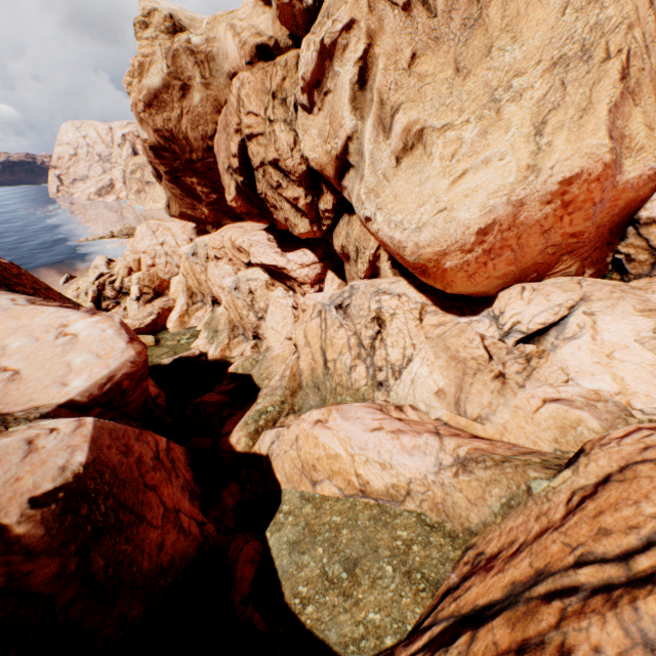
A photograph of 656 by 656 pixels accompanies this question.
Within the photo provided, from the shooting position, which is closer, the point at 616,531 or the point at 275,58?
the point at 616,531

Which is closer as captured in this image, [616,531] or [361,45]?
[616,531]

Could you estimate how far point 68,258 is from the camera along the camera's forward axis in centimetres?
6362

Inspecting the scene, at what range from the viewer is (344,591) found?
29.1 ft

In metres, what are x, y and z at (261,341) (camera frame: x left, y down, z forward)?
(5.84, 1.22, 28.95)

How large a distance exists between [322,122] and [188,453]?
52.8 ft

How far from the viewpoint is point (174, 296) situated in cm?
3981

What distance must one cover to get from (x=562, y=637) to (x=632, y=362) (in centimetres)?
984

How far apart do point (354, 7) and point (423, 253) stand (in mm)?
10015

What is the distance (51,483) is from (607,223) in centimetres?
2061

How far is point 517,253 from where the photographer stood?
1288 cm

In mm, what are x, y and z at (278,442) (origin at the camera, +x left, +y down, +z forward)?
(2125, 4886, 14023)

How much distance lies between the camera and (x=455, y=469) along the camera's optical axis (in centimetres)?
941

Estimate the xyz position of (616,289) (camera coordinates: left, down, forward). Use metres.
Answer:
(-10.80, -1.44, 12.27)

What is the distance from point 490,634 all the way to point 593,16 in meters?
19.1

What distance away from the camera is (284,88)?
1708 cm

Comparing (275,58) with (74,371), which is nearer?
(74,371)

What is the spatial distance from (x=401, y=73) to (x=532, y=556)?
16.0 metres

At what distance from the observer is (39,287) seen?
1630cm

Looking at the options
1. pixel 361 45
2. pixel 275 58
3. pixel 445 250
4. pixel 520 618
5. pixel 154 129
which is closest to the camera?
pixel 520 618

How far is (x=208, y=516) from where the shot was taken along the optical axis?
12.9 meters

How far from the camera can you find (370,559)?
9.22m

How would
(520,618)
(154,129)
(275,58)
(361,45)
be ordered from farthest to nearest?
(154,129) → (275,58) → (361,45) → (520,618)
